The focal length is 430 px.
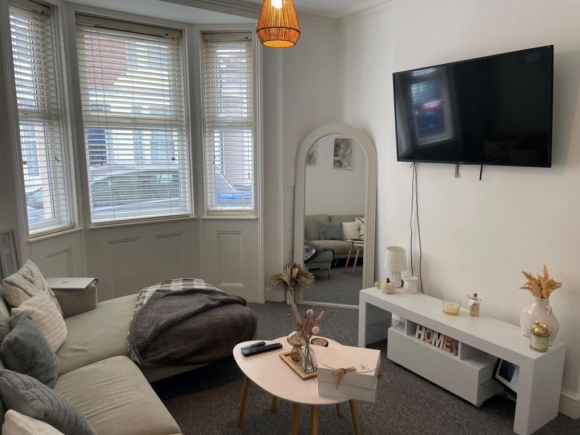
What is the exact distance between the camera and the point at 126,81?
150 inches

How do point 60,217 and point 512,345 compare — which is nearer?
point 512,345

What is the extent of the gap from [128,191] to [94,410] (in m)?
2.39

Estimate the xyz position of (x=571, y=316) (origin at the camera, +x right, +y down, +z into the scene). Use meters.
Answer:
(1.58, 0.56, 2.44)

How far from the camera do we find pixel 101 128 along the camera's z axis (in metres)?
3.72

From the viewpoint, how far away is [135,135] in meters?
3.90

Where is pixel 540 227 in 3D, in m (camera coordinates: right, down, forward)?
(1.46, 0.06, 2.53)

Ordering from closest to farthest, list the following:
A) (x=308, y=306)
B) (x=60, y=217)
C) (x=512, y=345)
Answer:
(x=512, y=345) < (x=60, y=217) < (x=308, y=306)

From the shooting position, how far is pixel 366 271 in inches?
159

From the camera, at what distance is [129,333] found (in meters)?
2.57

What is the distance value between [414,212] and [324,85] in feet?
5.48

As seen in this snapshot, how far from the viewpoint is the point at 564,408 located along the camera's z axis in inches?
97.9

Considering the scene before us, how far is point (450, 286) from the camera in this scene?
310 centimetres

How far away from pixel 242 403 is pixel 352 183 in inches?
89.7

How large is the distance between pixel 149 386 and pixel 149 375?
0.41m

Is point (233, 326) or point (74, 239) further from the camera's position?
point (74, 239)

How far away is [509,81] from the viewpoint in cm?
248

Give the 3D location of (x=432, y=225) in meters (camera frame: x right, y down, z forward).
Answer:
(1.05, 0.06, 3.18)

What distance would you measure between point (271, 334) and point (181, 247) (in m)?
1.31

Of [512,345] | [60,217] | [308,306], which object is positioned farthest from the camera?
[308,306]

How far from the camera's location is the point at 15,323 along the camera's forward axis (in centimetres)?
217

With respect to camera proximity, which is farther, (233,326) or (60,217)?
(60,217)

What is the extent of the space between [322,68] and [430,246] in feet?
6.74
